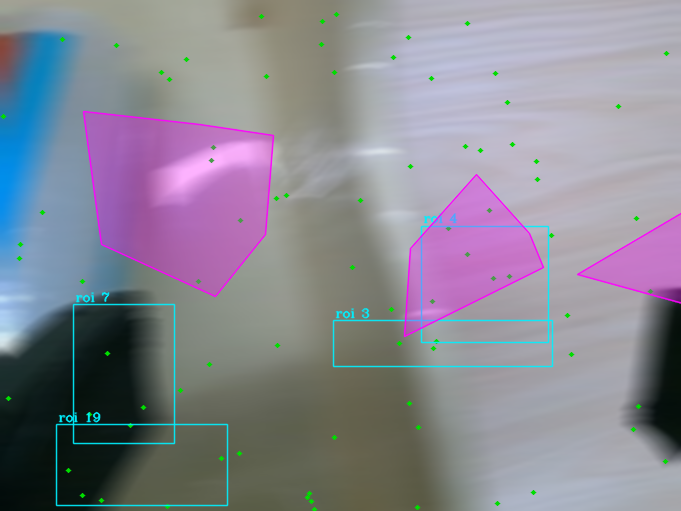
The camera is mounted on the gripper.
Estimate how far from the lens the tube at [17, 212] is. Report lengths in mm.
The tube at [17, 212] sits about 171 mm away.
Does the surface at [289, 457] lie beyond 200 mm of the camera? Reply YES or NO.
YES
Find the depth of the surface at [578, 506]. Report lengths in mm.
317 mm, roughly.
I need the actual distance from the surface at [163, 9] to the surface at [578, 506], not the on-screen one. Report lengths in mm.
Straight line: 330 mm.
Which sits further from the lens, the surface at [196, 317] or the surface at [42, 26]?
The surface at [196, 317].
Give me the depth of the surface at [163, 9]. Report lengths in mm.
283 mm or so.
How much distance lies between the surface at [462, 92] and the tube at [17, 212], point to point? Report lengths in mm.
About 220 mm apart.
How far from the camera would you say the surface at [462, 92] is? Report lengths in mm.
Maybe 309 mm.
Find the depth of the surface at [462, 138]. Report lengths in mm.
It's 308 mm away.
